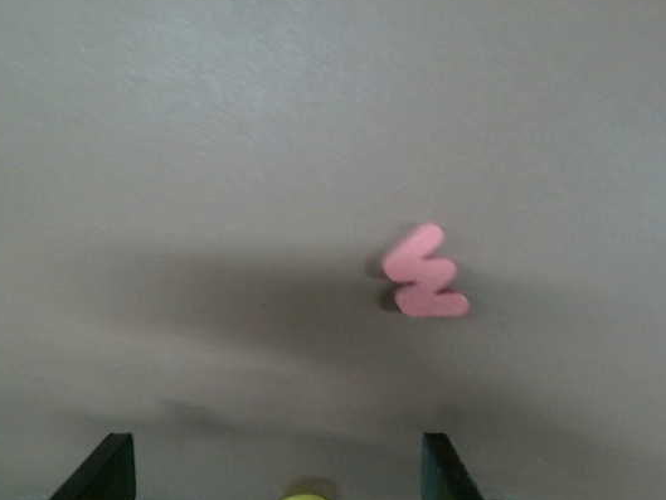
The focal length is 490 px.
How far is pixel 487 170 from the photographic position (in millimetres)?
182

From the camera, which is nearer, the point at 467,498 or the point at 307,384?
the point at 467,498

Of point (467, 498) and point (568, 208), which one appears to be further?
point (568, 208)

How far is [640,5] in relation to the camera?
6.98 inches

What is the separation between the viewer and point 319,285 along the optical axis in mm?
184

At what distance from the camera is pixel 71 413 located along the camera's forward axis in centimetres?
18.5

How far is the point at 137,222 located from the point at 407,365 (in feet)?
0.380

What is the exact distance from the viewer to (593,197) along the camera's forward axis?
18.6cm

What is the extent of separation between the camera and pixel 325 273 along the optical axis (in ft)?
0.603

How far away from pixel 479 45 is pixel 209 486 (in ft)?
0.648

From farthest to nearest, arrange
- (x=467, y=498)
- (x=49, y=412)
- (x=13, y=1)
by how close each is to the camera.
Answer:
(x=49, y=412) > (x=13, y=1) > (x=467, y=498)

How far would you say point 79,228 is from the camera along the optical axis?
6.88 inches

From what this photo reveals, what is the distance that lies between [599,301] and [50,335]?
212mm

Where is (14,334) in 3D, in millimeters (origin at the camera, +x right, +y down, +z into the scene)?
(-122, 32, 179)

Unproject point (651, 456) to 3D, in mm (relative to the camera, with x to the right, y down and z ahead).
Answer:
(131, 85, 205)

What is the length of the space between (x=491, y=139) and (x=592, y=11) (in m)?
0.055

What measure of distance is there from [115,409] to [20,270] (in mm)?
64

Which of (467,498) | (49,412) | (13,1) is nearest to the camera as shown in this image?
(467,498)

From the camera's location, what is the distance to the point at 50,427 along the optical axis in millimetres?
185

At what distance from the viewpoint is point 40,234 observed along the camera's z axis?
0.174m

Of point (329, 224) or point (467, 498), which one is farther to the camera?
point (329, 224)

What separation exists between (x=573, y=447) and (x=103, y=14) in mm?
243

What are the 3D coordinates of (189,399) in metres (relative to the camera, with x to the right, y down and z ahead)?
(-0.056, 0.059, 0.187)
